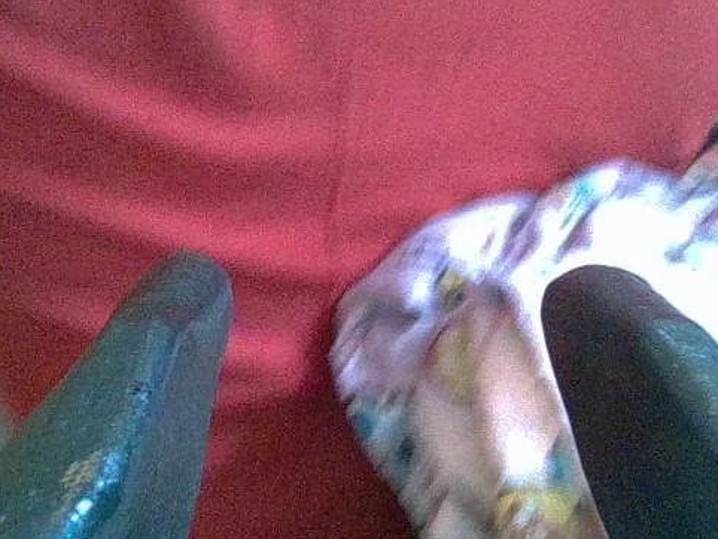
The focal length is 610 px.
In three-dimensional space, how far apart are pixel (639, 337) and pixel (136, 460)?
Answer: The distance is about 6 cm.
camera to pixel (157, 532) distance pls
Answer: Close to 7 cm.
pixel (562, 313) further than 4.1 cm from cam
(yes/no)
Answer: yes
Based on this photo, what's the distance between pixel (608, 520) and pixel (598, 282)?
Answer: Estimated: 3 cm.
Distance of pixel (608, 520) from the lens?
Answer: Close to 8 cm.
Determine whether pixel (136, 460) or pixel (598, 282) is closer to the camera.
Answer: Looks like pixel (136, 460).
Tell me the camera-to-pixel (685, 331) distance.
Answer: 7 cm from the camera.
